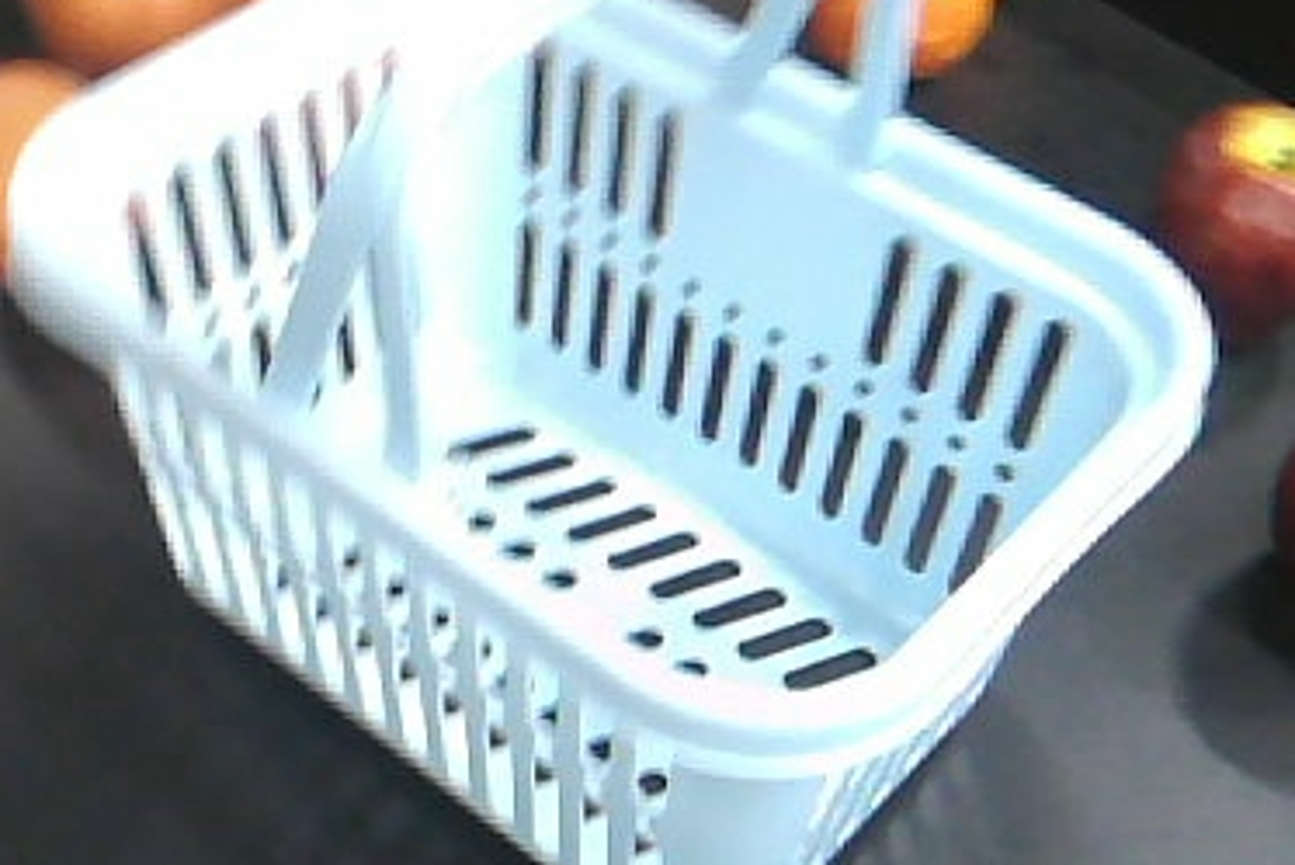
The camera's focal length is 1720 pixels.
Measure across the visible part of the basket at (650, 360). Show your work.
Physical size: about 25.3 cm
Edges: (243, 632), (965, 151)
Size in pixels = sqrt((965 - 243)^2 + (632 - 151)^2) = 868 px
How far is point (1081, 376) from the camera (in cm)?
45.3
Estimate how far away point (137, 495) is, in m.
0.594
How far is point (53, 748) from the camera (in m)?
0.531
